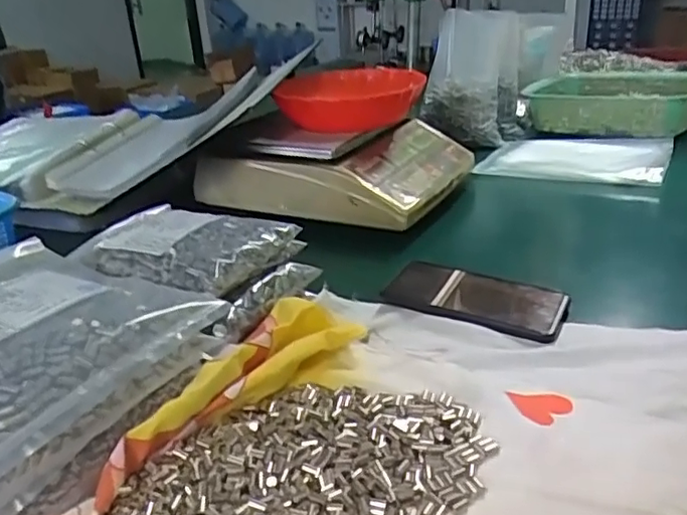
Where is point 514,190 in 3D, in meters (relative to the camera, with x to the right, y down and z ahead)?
(0.246, -0.096, 0.881)

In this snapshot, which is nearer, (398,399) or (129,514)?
(129,514)

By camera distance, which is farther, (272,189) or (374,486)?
(272,189)

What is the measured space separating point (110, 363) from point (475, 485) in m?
0.238

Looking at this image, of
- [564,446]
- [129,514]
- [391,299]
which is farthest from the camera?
[391,299]

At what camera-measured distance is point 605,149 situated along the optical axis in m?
0.945

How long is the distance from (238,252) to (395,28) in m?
1.399

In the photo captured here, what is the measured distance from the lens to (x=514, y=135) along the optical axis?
3.730 ft

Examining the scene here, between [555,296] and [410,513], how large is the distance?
0.286 metres

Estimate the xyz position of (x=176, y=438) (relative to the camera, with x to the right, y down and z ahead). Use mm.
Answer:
(-114, 123, 417)

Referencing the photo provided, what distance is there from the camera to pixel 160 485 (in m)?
0.384

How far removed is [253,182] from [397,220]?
211 mm

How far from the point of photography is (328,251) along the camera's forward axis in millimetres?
828

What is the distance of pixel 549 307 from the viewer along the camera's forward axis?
0.557 metres

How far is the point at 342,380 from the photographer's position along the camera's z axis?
49.2cm

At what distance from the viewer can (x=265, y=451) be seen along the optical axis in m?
0.400

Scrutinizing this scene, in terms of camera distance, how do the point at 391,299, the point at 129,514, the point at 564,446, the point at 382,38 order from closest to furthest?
the point at 129,514
the point at 564,446
the point at 391,299
the point at 382,38

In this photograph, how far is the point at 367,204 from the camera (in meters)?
0.736

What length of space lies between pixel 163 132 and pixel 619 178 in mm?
763

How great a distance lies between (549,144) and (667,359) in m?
0.598

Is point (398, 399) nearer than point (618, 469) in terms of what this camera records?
No

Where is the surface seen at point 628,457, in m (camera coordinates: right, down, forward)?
(0.182, 0.128, 0.393)

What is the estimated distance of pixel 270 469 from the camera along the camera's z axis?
0.387m
